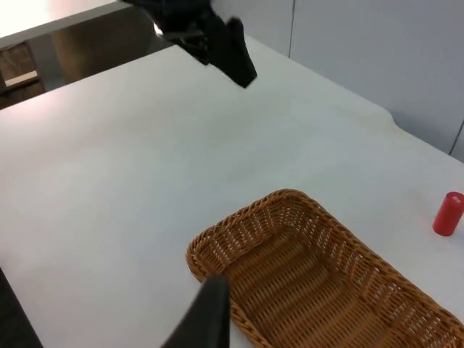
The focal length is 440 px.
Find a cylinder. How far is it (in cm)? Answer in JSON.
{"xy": [447, 214], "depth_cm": 60.8}
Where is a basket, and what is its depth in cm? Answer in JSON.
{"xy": [290, 254], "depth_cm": 58.6}
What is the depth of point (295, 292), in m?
0.545
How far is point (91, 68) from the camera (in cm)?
134.9
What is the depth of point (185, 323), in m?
0.087
